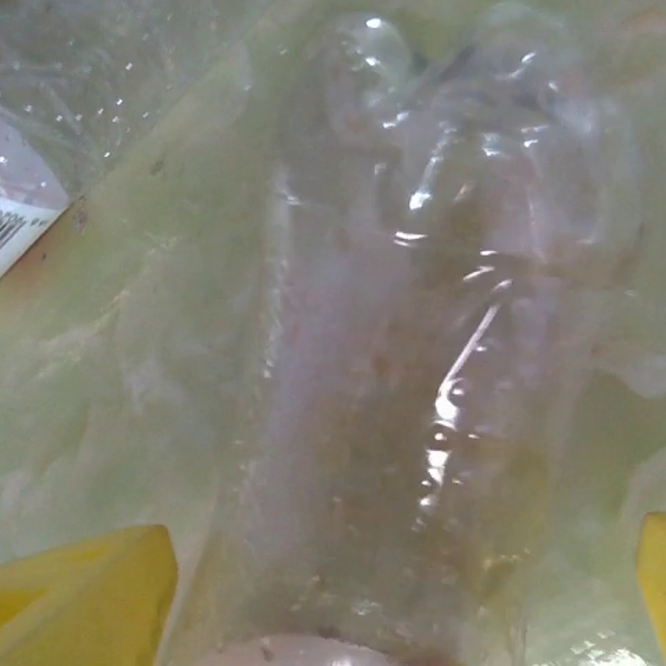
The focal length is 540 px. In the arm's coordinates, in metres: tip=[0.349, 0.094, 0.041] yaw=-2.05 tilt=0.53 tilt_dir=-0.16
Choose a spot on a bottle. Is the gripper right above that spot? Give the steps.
Bottle: at (454, 242)
Spot straight below the gripper: (428, 503)
Error right in the picture ≈ 0.008 m
Error up in the picture ≈ 0.059 m
Picture right, in the arm's axes = (cos(yaw), sin(yaw)) = (cos(-2.05), sin(-2.05)) = (-0.461, -0.887)
Picture up, in the arm's axes = (-sin(yaw), cos(yaw)) = (0.887, -0.461)
Move = error right × picture right + error up × picture up = 0.008 × (-0.461, -0.887) + 0.059 × (0.887, -0.461) = (0.049, -0.034) m
New position = tip + move = (0.349, 0.094) + (0.049, -0.034) = (0.398, 0.060) m
Distance to move = √(0.049² + (-0.034)²) = 0.060 m
Lined up (within 0.02 m)? 0.060 ≥ 0.02, so no
